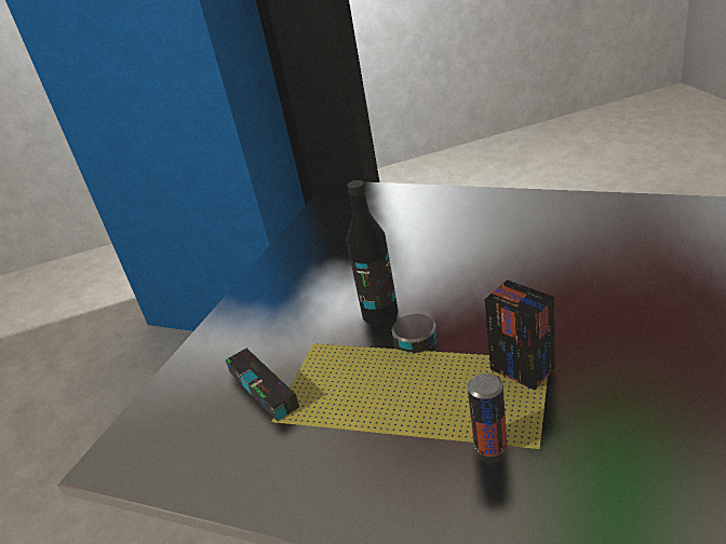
<question>the depth at the can at <414, 334>, in m? Digits only.</question>
<answer>1.28</answer>
<question>the depth at the box at <521, 334>, in m? Digits only.</question>
<answer>1.10</answer>
<question>the depth at the bottle at <370, 261>, in m? Digits only.</question>
<answer>1.30</answer>
<question>the depth at pixel <554, 221>, in m? Digits only.</question>
<answer>1.59</answer>
<question>the depth at pixel <312, 252>, in m? Digits only.</question>
<answer>1.66</answer>
<question>the depth at pixel <540, 464>, in m? Digits only.</question>
<answer>1.03</answer>
<question>What's the camera's distance to pixel <519, 320>, in m? Digits only.</question>
<answer>1.09</answer>
